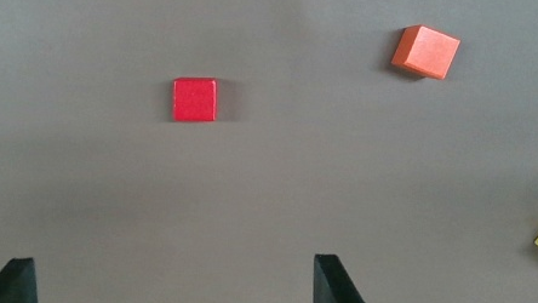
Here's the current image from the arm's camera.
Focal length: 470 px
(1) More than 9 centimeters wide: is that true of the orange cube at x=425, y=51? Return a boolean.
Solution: false
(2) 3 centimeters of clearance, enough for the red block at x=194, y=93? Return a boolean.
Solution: false
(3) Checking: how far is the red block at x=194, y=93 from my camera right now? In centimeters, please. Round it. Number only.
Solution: 55
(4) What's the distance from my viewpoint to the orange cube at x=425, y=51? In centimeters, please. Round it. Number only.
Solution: 53
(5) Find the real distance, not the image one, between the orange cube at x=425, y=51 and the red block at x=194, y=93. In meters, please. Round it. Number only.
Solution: 0.27
